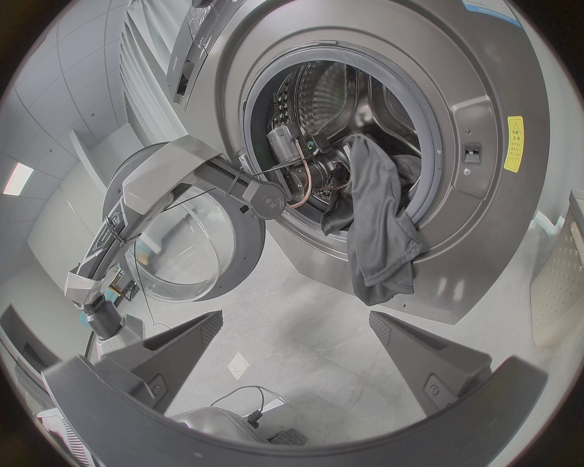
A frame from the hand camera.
The depth of the spot at pixel (x=230, y=304) minus the depth of the spot at pixel (x=380, y=348) comes out to 41.6 centimeters.
The depth of the spot at pixel (x=360, y=309) minus the depth of the spot at pixel (x=370, y=346) comes out to 9.9 centimeters.
The depth of the spot at pixel (x=289, y=249) minus the depth of the spot at pixel (x=427, y=293) comes out to 28.5 centimeters.
The range from the camera to the spot at pixel (x=323, y=372) is 37.7 centimeters.
Between the spot at pixel (x=289, y=249) and the spot at pixel (x=370, y=346), the distance is 40.4 centimeters.
